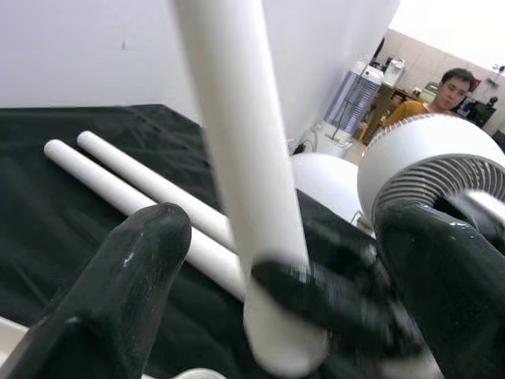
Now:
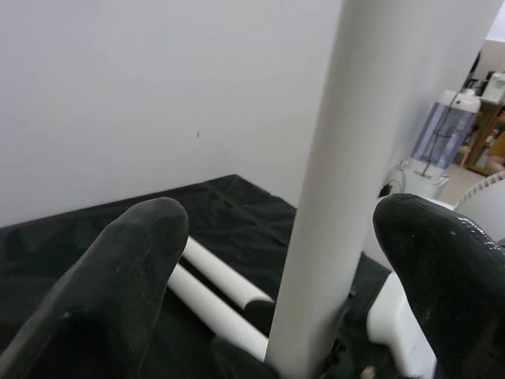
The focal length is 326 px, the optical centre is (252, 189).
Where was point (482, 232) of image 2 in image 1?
on the gripper
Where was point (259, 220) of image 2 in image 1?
[190, 146]
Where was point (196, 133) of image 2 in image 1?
[124, 43]
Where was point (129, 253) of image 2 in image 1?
on the gripper
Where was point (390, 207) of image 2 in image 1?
on the gripper
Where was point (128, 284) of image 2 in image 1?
on the gripper
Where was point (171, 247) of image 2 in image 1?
on the gripper
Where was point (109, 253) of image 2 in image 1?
on the gripper
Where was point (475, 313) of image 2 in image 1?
on the gripper
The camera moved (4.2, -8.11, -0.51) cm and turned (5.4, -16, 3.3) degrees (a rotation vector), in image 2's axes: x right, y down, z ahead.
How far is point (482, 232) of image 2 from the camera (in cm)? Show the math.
In image 1: it moves with the camera, so can't triangulate
Estimated depth ≈ 7.2 cm
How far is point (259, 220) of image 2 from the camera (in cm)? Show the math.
In image 1: (190, 146)
Lens distortion: small
With the camera's turn undone = (190, 146) rotated by (-5.4, 16, -3.3) degrees = (281, 178)
Shift in y = 178 - 220 = -42 px
Pixels from centre = 178 - 189 = -11 px
Depth = (focal length · move down - pixels from centre · move ahead) / shift = (326 · (-8.11) - (-11) · (-0.51)) / (-42) = (-2643.86 - 5.61) / (-42) = -2649.47 / (-42) = 63.1 cm
